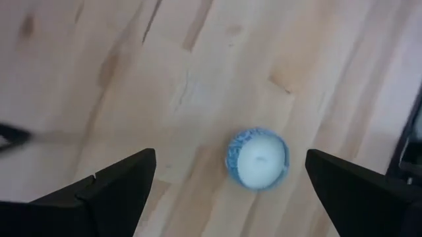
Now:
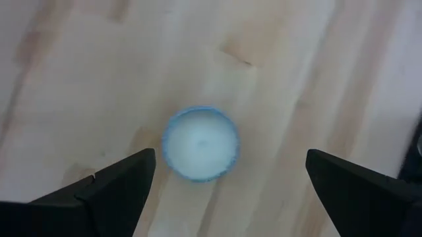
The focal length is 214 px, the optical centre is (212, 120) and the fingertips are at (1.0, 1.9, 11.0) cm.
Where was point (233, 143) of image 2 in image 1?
[283, 158]
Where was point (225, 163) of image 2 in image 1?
[276, 174]
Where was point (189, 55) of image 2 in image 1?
[244, 84]
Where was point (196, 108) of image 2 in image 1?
[252, 129]
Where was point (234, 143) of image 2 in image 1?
[283, 157]
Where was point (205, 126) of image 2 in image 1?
[264, 144]
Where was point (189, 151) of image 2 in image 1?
[251, 165]
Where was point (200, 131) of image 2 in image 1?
[260, 149]
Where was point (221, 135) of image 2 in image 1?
[274, 152]
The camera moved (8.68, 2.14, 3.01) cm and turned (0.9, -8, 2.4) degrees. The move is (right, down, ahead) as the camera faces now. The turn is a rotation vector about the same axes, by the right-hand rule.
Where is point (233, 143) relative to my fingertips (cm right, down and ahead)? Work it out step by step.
Match in image 1: (283, 158)
Lens distortion: small
Corrected for the turn = (283, 158) rotated by (-0.9, 8, -2.4) degrees = (320, 160)
Disparity in x = 320 - 233 = 87 px
Pixels from centre = 320 - 212 = 108 px
Depth = (focal length × move right - pixels from centre × move ahead) / disparity = (214 × 8.68 - 108 × 3.01) / 87 = (1857.52 - 325.08) / 87 = 1532.44 / 87 = 17.6 cm
Right of the camera = (x - centre x) × depth / focal length = (233 - 212) × 17.6 / 214 = 1.7 cm
Down from the camera = (y - centre y) × depth / focal length = (143 - 120) × 17.6 / 214 = 1.9 cm
Offset = (right, down, depth) - fingertips = (1.7, 1.9, 17.6) - (1.0, 1.9, 11.0) = (0.7, 0.0, 6.6) cm
Would closing now pinch that exact spot? no
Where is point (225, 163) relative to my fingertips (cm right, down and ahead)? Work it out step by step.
Match in image 1: (276, 174)
Lens distortion: small
Corrected for the turn = (276, 174) rotated by (-0.9, 8, -2.4) degrees = (313, 177)
Disparity in x = 313 - 225 = 88 px
Pixels from centre = 313 - 212 = 101 px
Depth = (focal length × move right - pixels from centre × move ahead) / disparity = (214 × 8.68 - 101 × 3.01) / 88 = (1857.52 - 304.01) / 88 = 1553.51 / 88 = 17.7 cm
Right of the camera = (x - centre x) × depth / focal length = (225 - 212) × 17.7 / 214 = 1.1 cm
Down from the camera = (y - centre y) × depth / focal length = (163 - 120) × 17.7 / 214 = 3.6 cm
Offset = (right, down, depth) - fingertips = (1.1, 3.6, 17.7) - (1.0, 1.9, 11.0) = (0.1, 1.7, 6.7) cm
Would closing now pinch that exact spot? no
